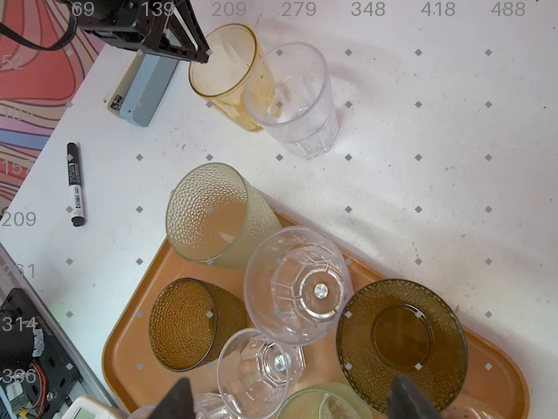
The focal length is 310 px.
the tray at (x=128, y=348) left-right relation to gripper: left
